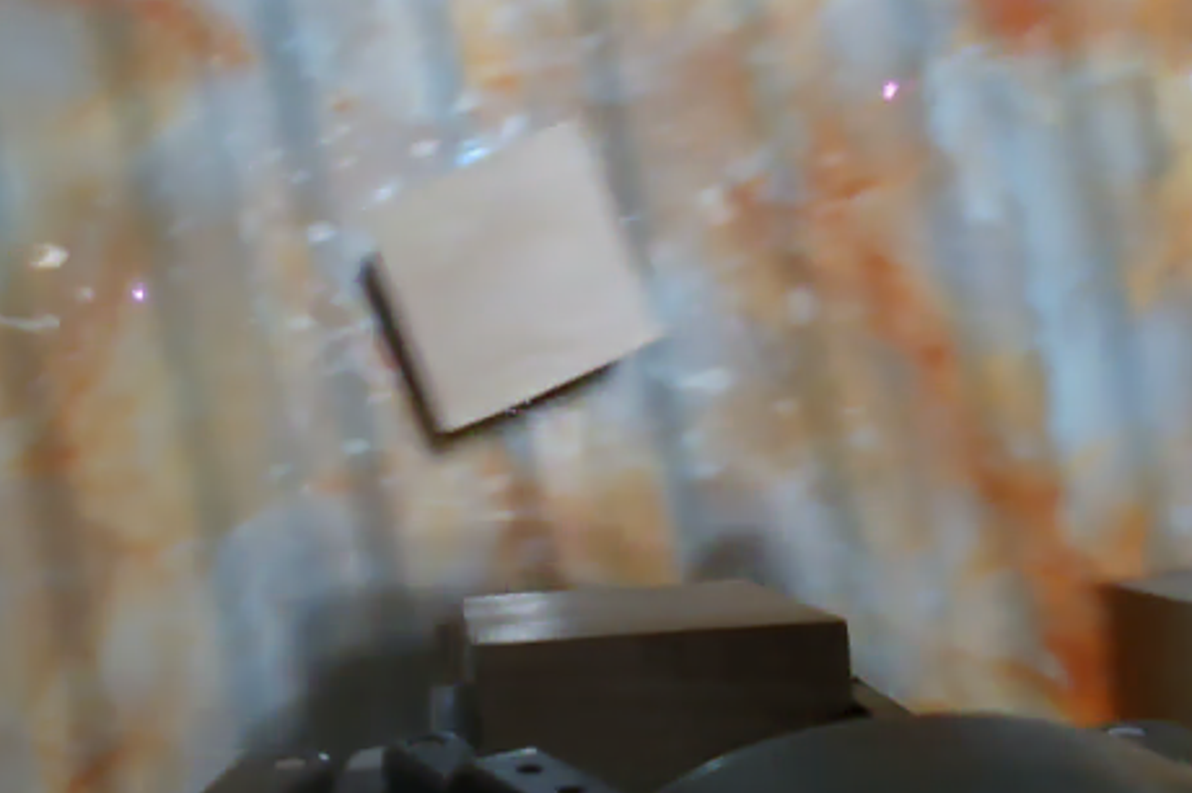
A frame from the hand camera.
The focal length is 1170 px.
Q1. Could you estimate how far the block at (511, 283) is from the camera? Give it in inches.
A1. Approx. 11.2in

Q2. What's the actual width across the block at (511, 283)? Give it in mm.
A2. Approx. 58mm

